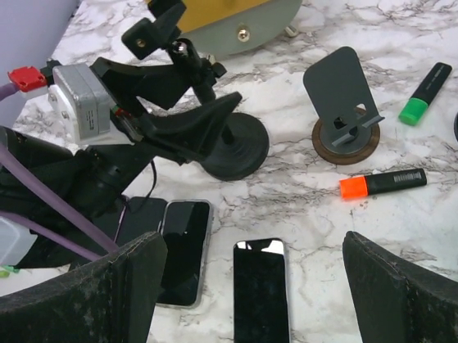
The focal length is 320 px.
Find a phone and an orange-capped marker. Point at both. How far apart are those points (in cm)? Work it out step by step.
Phone: pixel (260, 319), depth: about 39.0 cm
Orange-capped marker: pixel (363, 186), depth: about 40.8 cm
Offset across the image: about 20.9 cm
Depth offset = 40.8 - 39.0 = 1.8 cm
Total distance = sqrt(offset across the image^2 + depth offset^2) = sqrt(20.9^2 + 1.8^2) = 21.0 cm
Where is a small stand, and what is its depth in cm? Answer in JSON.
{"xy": [346, 131], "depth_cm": 39.6}
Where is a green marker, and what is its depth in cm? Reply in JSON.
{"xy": [427, 92], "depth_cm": 43.4}
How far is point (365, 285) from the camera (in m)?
0.117
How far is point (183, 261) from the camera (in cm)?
44.2
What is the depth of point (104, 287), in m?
0.093
